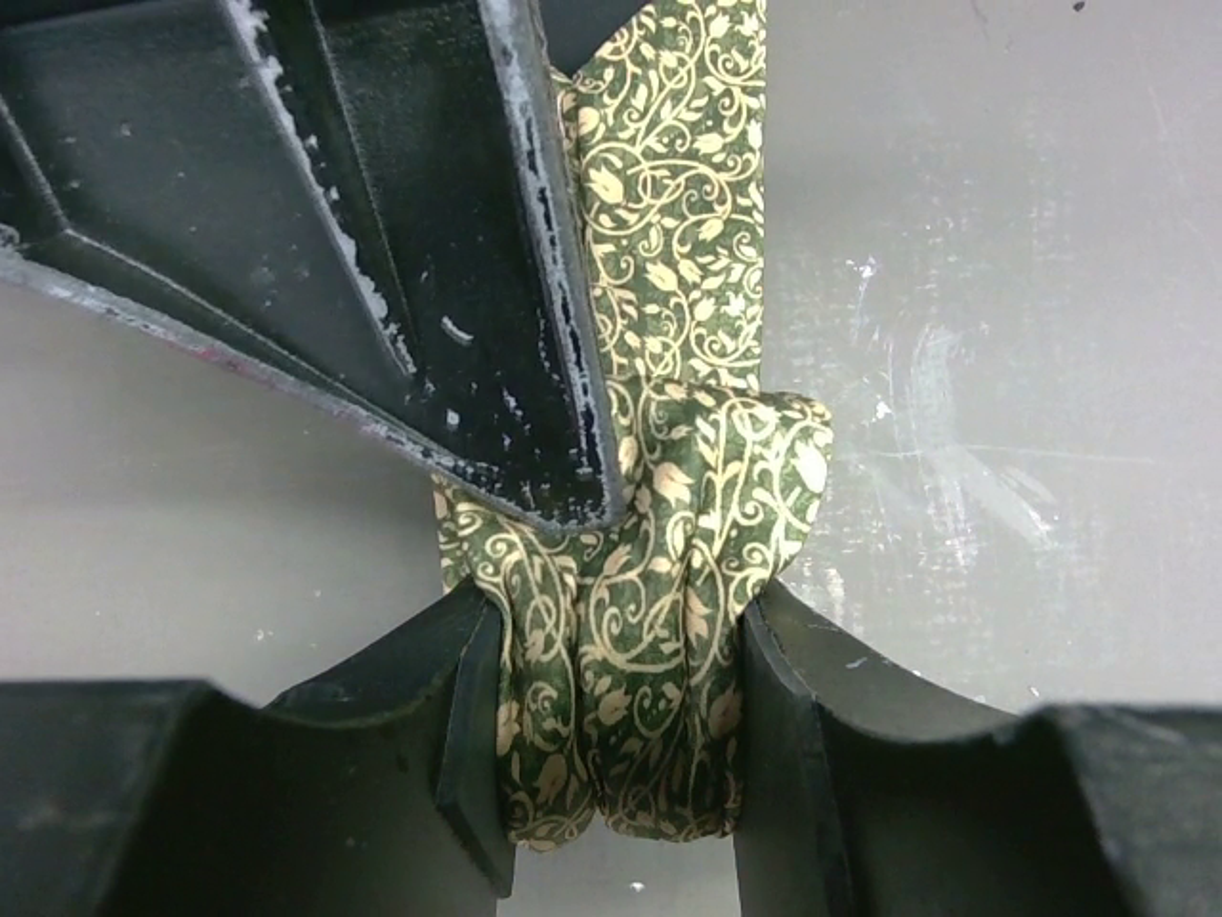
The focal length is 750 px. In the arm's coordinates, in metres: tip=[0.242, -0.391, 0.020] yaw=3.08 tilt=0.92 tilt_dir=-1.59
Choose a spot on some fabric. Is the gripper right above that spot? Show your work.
Fabric: pixel (621, 692)
Where the gripper would land: (625, 555)
Gap right in the picture ≈ 0.002 m
Gap up in the picture ≈ -0.017 m
Picture right, in the arm's axes = (cos(yaw), sin(yaw)) = (cos(3.08), sin(3.08)) = (-0.998, 0.062)
Picture up, in the arm's axes = (-sin(yaw), cos(yaw)) = (-0.062, -0.998)
Move = gap right × picture right + gap up × picture up = 0.002 × (-0.998, 0.062) + (-0.017) × (-0.062, -0.998) = (-0.001, 0.017) m
Target = tip + move = (0.242, -0.391) + (-0.001, 0.017) = (0.241, -0.374) m
Length of the move = √((-0.001)² + 0.017²) = 0.017 m
Lined up (within 0.02 m)? 0.017 < 0.02, so yes
